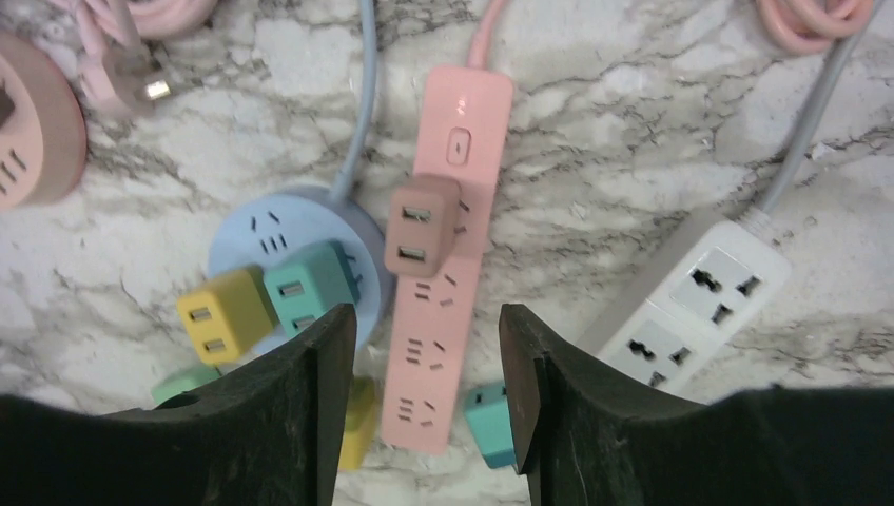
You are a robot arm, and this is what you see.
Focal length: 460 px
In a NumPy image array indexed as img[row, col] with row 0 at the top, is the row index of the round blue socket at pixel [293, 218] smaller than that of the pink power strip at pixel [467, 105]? no
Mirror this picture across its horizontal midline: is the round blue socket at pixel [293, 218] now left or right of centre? left
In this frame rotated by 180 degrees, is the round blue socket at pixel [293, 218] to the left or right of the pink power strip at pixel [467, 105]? right
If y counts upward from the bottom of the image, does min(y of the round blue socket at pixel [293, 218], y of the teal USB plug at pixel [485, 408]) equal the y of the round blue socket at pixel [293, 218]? no
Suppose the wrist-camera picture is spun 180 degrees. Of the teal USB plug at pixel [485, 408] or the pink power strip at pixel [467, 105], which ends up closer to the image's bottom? the pink power strip
